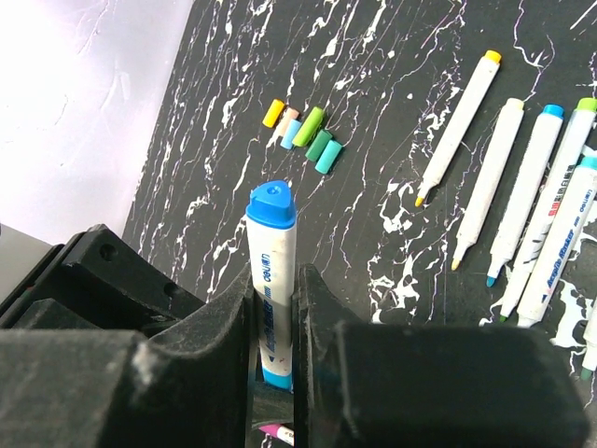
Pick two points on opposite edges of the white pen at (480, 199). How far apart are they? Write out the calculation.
Physical size ≈ 11.1 cm
Endpoints: (457, 268), (516, 99)
Size in the image = √((516 - 457)² + (268 - 99)²) = 179 px
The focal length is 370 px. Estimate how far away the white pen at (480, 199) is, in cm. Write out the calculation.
Distance = focal length × physical size / size in the image = 370 × 11.1 / 179 = 22.9 cm
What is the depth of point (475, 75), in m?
0.245
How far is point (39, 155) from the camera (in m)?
0.632
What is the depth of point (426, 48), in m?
0.286
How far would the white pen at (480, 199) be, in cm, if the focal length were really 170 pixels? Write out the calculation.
Distance = focal length × physical size / size in the image = 170 × 11.1 / 179 = 10.5 cm
